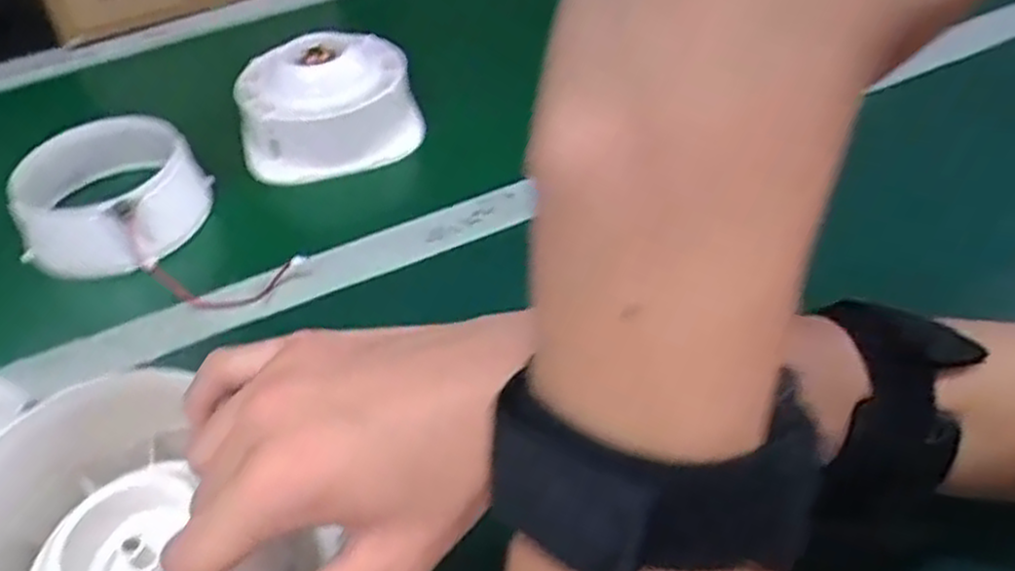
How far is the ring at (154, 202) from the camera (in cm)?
52.8
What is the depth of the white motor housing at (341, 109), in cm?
60.2
